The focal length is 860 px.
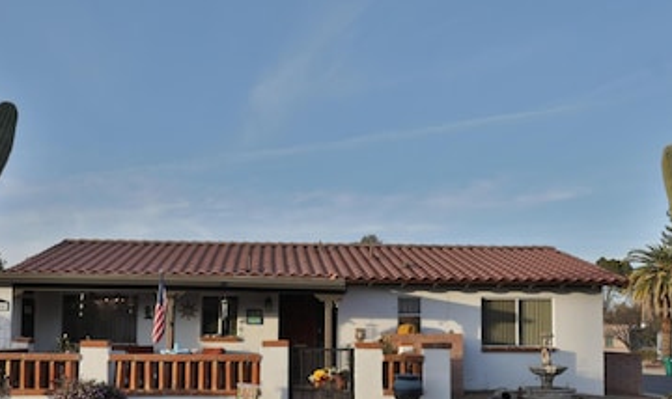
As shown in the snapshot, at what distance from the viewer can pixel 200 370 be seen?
14.1 m

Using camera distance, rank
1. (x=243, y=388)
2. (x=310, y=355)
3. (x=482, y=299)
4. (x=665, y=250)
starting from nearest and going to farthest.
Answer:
(x=243, y=388) < (x=310, y=355) < (x=482, y=299) < (x=665, y=250)

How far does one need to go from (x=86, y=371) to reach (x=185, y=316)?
284 inches

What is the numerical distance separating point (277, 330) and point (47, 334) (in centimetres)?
577

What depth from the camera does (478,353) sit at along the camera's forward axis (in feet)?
67.3

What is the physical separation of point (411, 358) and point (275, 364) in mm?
2306

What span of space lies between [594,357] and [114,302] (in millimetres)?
11738

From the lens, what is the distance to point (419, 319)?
20.7 meters

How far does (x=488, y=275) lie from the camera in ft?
69.1

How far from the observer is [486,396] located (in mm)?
19436

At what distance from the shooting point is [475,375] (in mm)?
20400

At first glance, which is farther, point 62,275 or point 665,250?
point 665,250

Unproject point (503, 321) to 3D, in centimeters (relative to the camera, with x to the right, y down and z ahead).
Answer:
(400, 295, 2098)

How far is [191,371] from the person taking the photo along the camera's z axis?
46.0 ft

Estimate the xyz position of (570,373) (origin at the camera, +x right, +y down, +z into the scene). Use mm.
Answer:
(5508, 4127, 20712)

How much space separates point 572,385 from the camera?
20683 millimetres

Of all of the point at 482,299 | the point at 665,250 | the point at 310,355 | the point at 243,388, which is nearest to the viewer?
the point at 243,388

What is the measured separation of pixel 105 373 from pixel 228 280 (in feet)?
18.7

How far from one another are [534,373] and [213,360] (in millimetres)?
8525

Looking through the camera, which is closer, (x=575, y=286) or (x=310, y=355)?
(x=310, y=355)

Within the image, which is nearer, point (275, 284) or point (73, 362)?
point (73, 362)

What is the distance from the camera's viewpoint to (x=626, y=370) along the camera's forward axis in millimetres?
21779

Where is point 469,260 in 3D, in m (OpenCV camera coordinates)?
(3.62, 1.66, 23.74)
